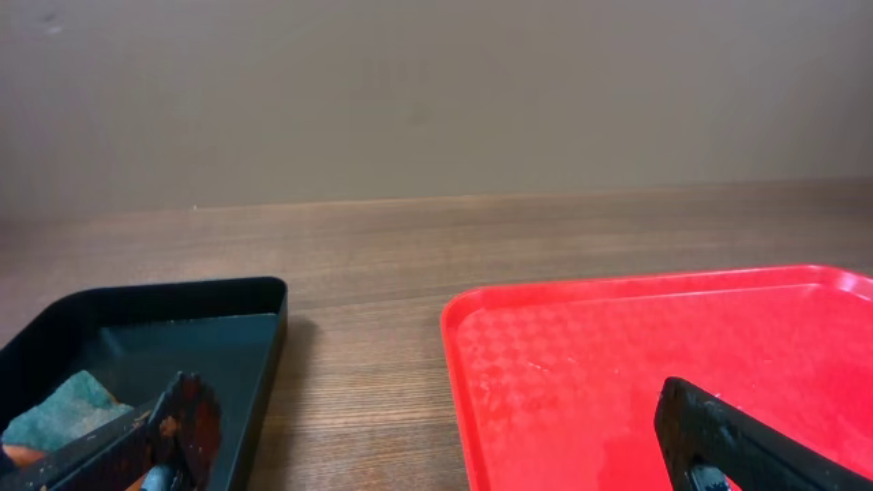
how much up/down does the arm need to go, in the tool frame, to face the sponge at (70,409) straight on
I need it in cm. Answer in a sentence.
In the wrist camera image, the vertical offset of the sponge at (70,409) from the gripper's pointing line is 13.1cm down.
Does the sponge at (70,409) lie left or right of the jaws? Answer in a sentence.
To reach the sponge at (70,409), the hand has to go left.
Tell me the gap between the fingertips and the red tray at (655,356). I need it in cm. Reply in plain English.
Straight-line range from the fingertips to the red tray at (655,356): 30.1cm.
In the approach direction, what's the distance between the fingertips and the sponge at (70,409)? I need it in cm. Answer in a sentence.
The axial distance from the jaws to the sponge at (70,409) is 12.1cm.
